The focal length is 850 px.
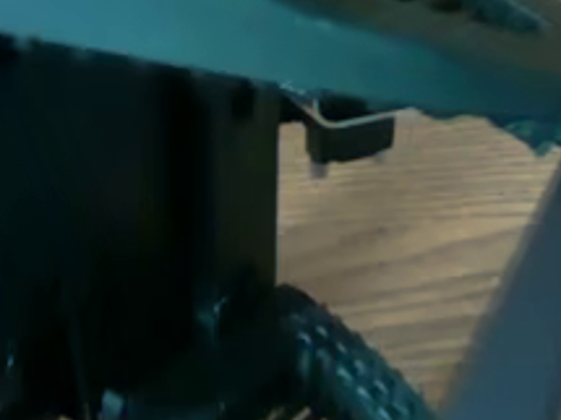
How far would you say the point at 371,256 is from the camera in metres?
0.380

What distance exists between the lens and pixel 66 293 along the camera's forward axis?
13.9 cm

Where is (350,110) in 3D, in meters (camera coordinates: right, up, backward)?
(0.017, 0.022, -0.194)

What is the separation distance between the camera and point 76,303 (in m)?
0.143

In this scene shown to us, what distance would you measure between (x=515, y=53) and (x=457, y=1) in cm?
2.0

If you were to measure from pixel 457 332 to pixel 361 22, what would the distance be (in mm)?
262

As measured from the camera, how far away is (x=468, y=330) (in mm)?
330

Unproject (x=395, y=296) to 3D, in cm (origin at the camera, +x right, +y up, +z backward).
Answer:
(5.0, -3.7, -36.0)

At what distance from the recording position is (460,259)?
0.352m

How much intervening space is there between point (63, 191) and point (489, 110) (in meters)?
0.069

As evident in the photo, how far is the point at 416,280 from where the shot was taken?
35.9 cm

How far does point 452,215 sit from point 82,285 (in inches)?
9.85

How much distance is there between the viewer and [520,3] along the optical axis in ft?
0.322

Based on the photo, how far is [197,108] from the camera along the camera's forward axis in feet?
0.485

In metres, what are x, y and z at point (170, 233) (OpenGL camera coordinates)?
(-0.018, -0.004, -0.158)

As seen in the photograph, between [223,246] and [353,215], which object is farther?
[353,215]

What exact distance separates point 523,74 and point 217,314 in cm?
9.8

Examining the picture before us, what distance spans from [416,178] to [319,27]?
0.312 metres

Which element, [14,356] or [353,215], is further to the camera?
[353,215]

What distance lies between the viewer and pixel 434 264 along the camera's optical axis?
0.358 m
